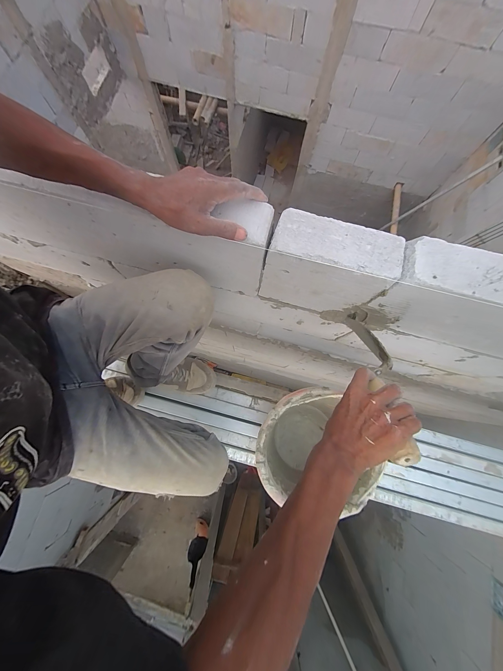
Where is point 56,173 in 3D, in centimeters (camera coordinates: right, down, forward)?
(-23.3, -19.3, 28.1)

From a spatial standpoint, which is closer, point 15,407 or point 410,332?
point 15,407

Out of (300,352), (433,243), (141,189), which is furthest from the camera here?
(300,352)

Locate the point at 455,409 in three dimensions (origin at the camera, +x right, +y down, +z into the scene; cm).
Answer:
(139.0, 50.4, 160.6)

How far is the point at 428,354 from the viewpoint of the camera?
60.4 centimetres

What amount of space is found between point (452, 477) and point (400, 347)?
0.493 meters

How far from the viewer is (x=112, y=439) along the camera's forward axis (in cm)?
44.8

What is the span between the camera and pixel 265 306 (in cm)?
55.8

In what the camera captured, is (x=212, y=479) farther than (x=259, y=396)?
No

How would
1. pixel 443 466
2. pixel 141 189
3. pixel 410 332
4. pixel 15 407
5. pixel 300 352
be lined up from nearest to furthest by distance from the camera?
pixel 15 407 → pixel 141 189 → pixel 410 332 → pixel 443 466 → pixel 300 352

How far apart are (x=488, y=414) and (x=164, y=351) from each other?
6.432 ft

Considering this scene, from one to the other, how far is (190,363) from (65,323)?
0.376m

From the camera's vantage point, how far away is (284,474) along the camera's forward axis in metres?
0.627

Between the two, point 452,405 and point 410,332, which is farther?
point 452,405

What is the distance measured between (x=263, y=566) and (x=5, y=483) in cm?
22.7

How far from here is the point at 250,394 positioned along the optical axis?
768mm

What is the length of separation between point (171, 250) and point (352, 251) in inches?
11.52

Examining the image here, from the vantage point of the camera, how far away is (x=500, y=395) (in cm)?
88.5

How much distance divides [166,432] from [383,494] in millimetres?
681

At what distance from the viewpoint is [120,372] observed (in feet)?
2.549

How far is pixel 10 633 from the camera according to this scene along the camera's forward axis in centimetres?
13.7

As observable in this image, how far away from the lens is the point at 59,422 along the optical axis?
0.428m

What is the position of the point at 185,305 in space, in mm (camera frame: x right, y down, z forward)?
(-101, -46, 361)
